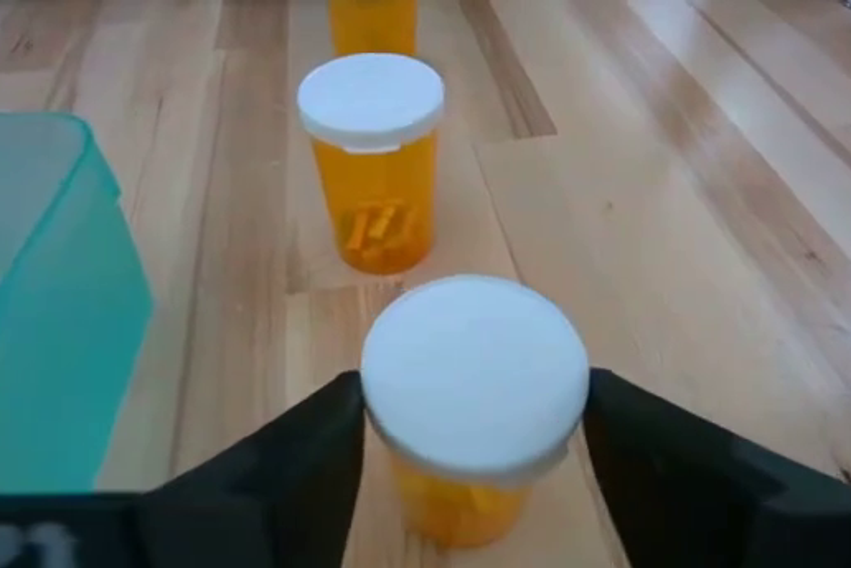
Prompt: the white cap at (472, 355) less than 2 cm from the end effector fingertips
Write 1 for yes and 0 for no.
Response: 1

